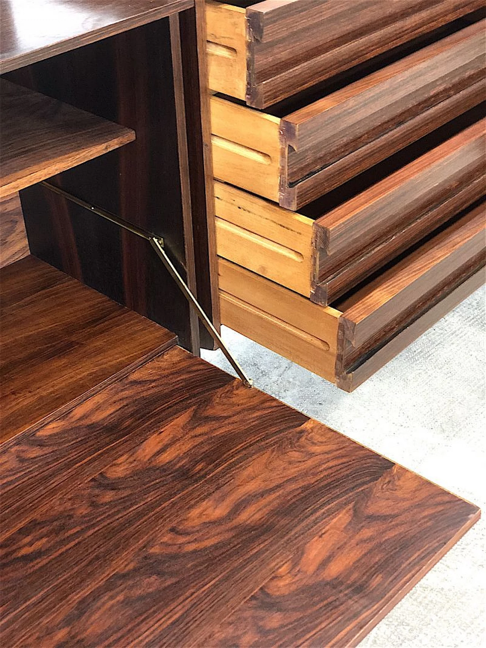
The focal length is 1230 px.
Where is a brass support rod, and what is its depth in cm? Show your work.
Pixel: (168, 267)
Edges: (44, 180), (252, 384)
Apparent size = √((252 - 44)² + (384 - 180)²) = 291 px
True size ≈ 29.0 cm
Depth = focal length · true size / apparent size = 1230 · 29.0 / 291 = 122.6 cm
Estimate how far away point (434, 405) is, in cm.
136.4
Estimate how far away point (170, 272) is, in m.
1.230
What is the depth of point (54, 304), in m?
1.284
